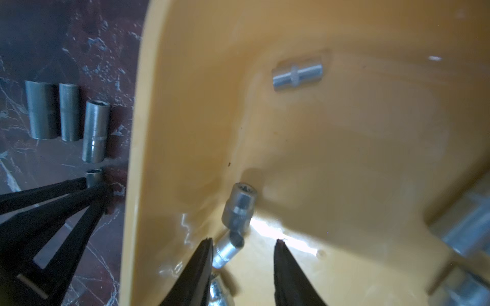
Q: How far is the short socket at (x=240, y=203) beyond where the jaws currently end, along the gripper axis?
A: 1.6 cm.
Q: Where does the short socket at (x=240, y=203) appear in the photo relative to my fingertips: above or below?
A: Above.
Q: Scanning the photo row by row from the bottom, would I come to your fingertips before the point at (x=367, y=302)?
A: No.
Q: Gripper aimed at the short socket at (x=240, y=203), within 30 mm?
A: Yes.
